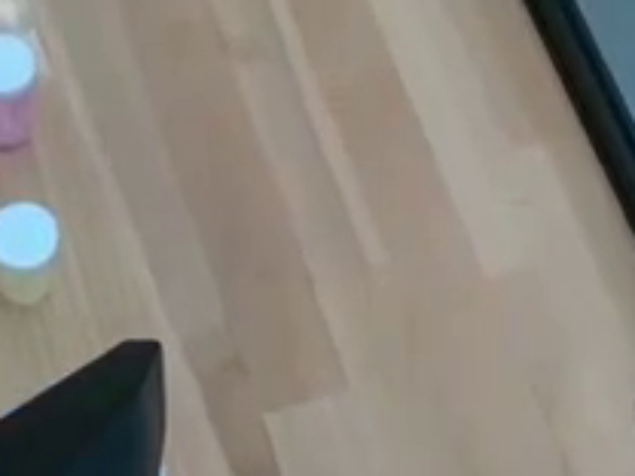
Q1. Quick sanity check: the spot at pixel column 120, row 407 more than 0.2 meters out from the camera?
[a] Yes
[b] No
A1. [b] No

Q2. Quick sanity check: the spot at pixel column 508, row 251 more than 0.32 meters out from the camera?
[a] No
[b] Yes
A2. [b] Yes

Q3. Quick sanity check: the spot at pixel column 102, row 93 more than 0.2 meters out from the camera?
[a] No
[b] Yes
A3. [b] Yes

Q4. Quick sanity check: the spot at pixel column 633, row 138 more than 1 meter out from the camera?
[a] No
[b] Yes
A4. [a] No

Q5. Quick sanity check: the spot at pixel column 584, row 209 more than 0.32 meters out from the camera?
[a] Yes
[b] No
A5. [a] Yes

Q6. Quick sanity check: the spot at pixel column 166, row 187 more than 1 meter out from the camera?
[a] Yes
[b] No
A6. [b] No

